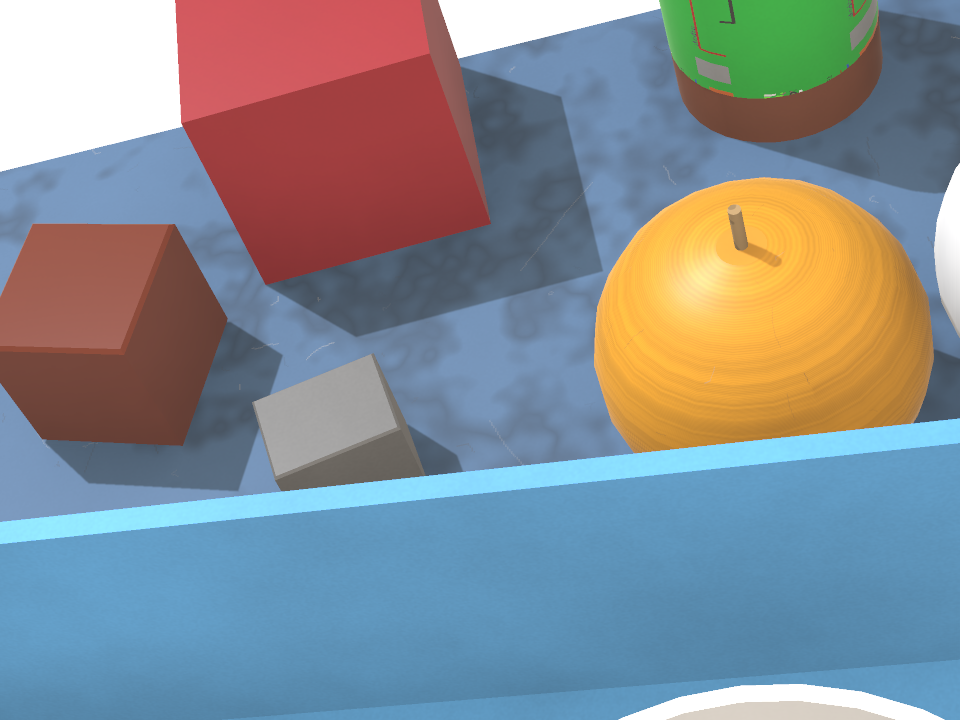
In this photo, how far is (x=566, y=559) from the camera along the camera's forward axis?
1.067 feet

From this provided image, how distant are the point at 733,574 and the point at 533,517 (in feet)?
0.129

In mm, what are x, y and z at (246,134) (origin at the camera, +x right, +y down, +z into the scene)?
(-52, -50, 415)

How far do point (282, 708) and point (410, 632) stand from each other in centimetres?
4.2

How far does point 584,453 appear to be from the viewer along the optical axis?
1.317 feet

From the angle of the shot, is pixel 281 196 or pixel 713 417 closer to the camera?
pixel 713 417

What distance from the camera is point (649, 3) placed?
1.373 metres

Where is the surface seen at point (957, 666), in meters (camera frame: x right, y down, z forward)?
(0.089, 0.057, 0.348)

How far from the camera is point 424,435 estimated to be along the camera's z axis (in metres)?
0.415

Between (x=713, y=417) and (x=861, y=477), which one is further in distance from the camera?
(x=713, y=417)

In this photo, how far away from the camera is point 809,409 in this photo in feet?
1.113

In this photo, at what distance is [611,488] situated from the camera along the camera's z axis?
1.007 feet

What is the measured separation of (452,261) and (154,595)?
13.4cm

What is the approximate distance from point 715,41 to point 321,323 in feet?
0.370

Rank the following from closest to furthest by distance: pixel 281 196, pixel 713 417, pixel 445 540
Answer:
pixel 445 540
pixel 713 417
pixel 281 196

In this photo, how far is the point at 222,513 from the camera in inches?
12.59

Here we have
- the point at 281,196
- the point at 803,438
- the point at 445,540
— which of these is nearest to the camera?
the point at 803,438

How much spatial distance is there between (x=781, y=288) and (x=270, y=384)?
0.466ft

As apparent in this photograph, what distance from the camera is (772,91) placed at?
0.429 metres

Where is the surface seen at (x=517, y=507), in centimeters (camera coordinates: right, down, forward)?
(0.6, 2.5, 31.2)

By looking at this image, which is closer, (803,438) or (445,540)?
(803,438)

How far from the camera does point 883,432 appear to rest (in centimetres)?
29.8

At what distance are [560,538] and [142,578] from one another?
0.251 feet
